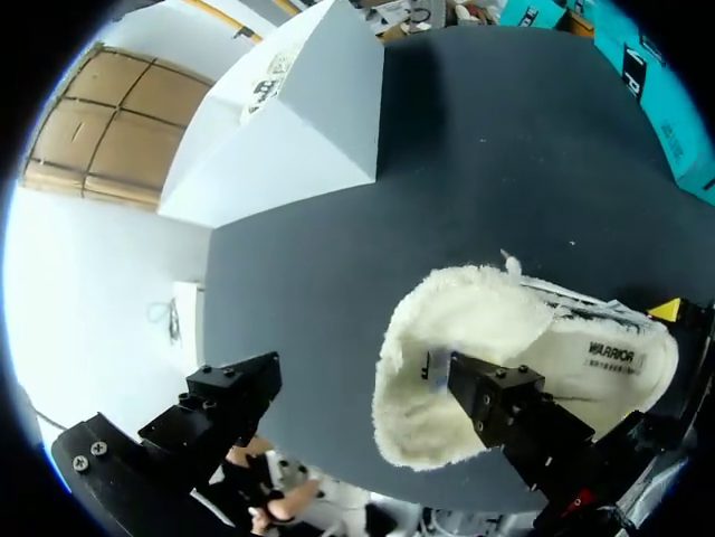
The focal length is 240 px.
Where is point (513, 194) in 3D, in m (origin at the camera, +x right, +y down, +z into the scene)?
(0.132, -0.071, 0.170)

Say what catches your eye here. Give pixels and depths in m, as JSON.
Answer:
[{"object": "white box", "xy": [303, 124], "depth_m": 0.142}]

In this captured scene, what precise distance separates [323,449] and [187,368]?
863 millimetres

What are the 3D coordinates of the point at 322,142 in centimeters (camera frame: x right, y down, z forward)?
(-3.3, -10.5, 16.4)

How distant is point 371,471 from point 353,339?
16.2 centimetres

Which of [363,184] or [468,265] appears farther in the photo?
[363,184]

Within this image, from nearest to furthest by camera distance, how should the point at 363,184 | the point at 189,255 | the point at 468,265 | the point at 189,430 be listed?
1. the point at 189,430
2. the point at 468,265
3. the point at 363,184
4. the point at 189,255

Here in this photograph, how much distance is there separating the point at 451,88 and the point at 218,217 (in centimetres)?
39.0

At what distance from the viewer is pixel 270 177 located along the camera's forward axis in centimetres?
21.7

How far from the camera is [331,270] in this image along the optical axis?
0.813 ft

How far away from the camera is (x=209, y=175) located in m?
0.195

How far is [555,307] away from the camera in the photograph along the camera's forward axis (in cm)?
14.0

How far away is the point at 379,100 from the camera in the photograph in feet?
0.800

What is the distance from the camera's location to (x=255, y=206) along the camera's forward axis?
0.293 m

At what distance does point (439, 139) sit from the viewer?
0.206 m

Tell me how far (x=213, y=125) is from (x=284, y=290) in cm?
41.9

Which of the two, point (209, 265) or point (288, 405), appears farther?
point (209, 265)

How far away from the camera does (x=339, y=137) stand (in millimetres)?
179
